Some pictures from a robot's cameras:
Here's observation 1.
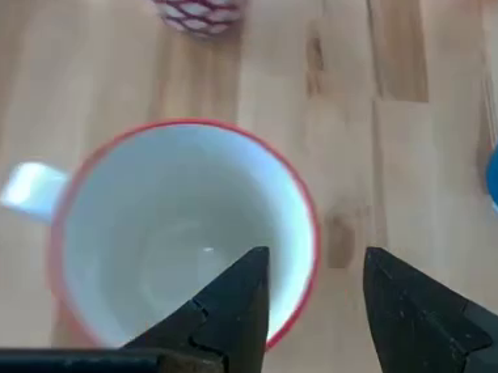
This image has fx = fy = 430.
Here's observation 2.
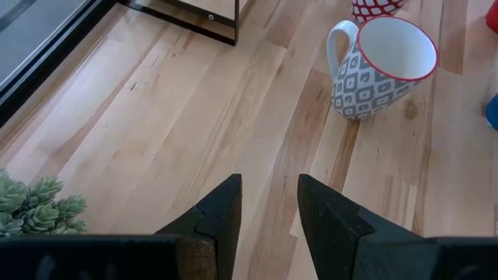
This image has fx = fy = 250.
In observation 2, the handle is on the right.
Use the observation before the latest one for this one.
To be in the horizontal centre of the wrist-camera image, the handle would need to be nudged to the right.
